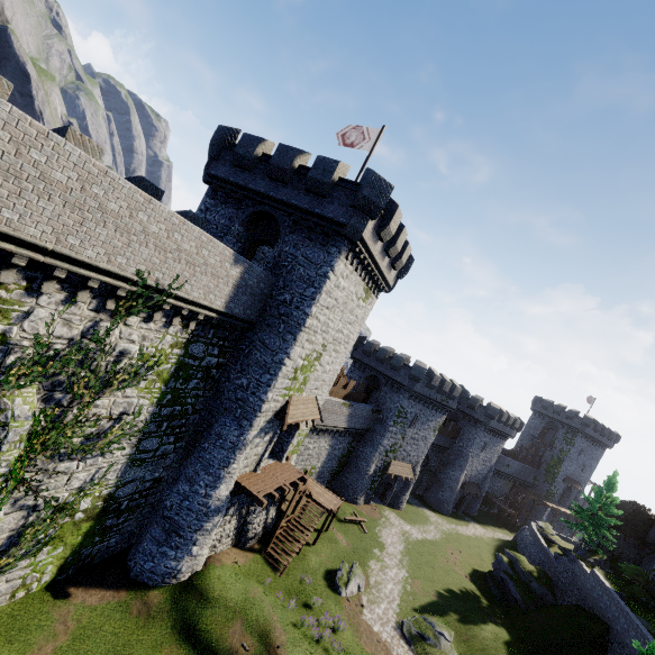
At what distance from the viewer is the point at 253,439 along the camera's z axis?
19.0 m

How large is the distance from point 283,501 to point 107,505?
16.1 m

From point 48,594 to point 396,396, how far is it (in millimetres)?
32851

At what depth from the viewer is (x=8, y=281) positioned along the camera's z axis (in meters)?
8.91

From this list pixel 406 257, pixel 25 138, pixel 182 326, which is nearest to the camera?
pixel 25 138

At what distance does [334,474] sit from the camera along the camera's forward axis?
39789 mm

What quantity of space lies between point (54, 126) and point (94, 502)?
97.1 meters

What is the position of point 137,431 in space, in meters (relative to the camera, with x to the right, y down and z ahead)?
(-8.18, 4.51, 15.15)

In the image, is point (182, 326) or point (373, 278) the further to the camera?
point (373, 278)

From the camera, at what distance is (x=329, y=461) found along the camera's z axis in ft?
124

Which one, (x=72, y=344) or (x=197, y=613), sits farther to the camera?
(x=197, y=613)

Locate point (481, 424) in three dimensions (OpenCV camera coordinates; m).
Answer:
(22.20, 14.00, 52.20)

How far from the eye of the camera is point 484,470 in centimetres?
5707

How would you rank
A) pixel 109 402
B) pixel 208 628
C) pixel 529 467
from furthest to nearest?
pixel 529 467 → pixel 208 628 → pixel 109 402

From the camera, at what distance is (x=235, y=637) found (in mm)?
16480

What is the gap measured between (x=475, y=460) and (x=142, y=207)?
186 ft

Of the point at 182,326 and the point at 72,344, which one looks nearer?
the point at 72,344

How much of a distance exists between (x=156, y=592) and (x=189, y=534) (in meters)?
2.88

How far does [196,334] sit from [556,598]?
4087 centimetres

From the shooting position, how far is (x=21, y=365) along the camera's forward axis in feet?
32.4

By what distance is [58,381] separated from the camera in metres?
11.4

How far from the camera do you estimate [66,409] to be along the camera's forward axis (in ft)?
39.6

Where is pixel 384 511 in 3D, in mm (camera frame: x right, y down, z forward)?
(6707, 21659, 41843)
